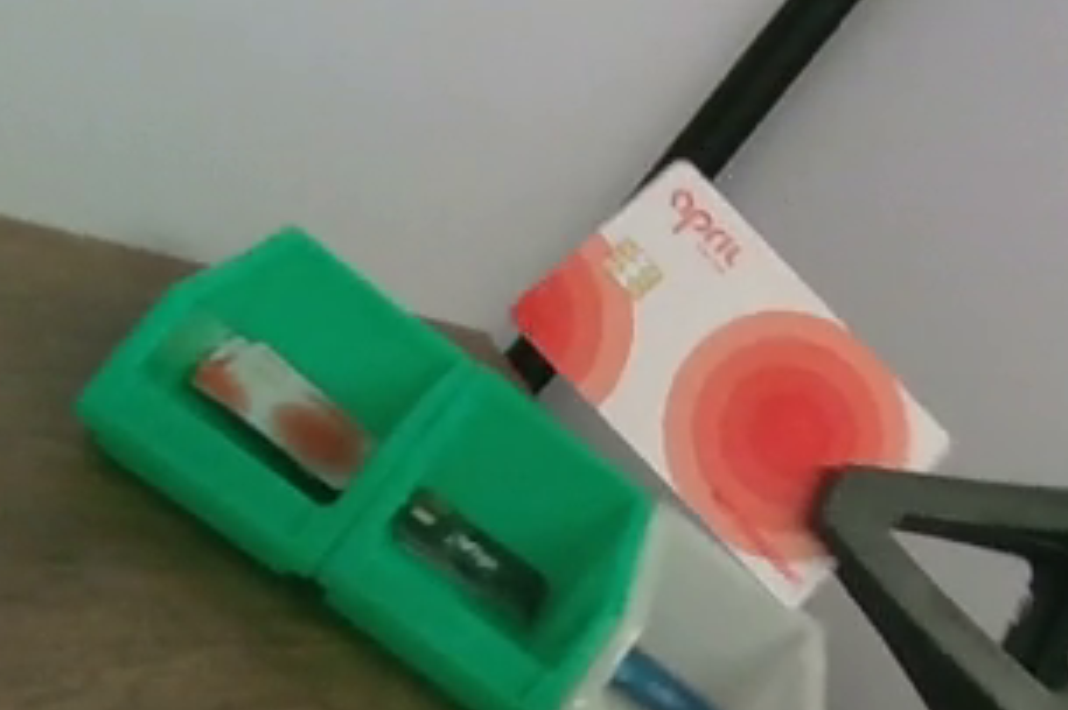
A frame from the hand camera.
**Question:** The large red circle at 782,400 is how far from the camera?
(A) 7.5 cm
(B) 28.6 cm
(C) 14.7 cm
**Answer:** B

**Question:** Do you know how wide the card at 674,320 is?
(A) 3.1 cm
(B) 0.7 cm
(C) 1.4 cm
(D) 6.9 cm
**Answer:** D

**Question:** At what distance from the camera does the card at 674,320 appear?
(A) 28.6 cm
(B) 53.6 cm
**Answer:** A

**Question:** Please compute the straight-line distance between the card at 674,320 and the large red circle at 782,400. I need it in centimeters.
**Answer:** 2.8 cm.

